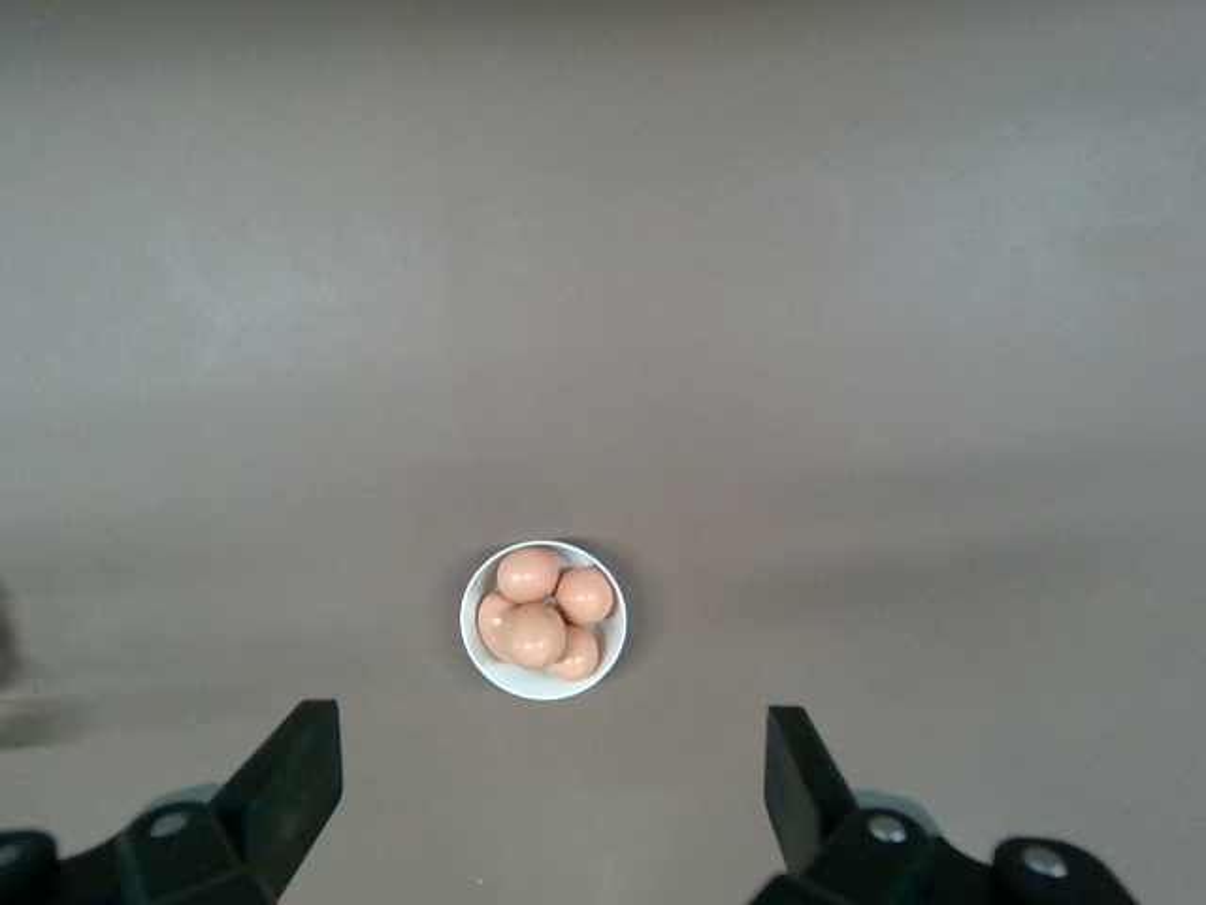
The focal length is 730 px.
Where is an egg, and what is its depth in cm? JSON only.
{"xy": [534, 632], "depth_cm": 48.7}
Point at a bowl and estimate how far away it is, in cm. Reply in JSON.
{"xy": [524, 683], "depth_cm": 53.3}
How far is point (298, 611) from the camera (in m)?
0.567
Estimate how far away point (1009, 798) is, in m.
0.583
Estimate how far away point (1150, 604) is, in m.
0.562
